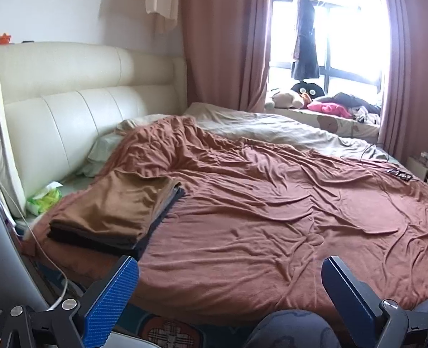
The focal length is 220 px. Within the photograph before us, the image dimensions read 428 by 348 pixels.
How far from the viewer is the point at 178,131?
43.63 inches

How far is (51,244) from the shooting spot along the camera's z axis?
0.44 m

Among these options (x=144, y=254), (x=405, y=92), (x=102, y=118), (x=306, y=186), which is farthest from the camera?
(x=405, y=92)

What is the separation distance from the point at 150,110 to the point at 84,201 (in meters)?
0.95

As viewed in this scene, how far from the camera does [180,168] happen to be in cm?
95.6

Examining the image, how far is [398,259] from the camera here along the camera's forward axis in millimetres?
382

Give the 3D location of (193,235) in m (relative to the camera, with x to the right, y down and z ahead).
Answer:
(-0.051, 0.147, 0.520)

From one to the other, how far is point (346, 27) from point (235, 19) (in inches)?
60.97

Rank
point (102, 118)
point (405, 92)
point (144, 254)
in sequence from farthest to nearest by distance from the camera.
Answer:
1. point (405, 92)
2. point (102, 118)
3. point (144, 254)

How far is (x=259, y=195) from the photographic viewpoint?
0.73 m

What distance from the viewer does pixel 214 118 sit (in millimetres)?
1485

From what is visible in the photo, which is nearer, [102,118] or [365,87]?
[102,118]

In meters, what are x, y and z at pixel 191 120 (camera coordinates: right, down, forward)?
(-0.127, -0.306, 1.248)

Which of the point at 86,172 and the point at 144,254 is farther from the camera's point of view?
the point at 86,172

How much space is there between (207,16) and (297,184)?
162.3cm

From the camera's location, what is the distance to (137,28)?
125.9cm

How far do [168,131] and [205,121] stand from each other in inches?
17.22

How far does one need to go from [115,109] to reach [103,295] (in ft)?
3.74

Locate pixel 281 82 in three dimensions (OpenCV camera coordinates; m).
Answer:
(0.735, -1.027, 2.240)

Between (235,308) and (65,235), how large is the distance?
43.0 centimetres

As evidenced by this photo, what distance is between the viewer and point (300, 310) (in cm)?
28.4

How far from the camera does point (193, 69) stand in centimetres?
171.8
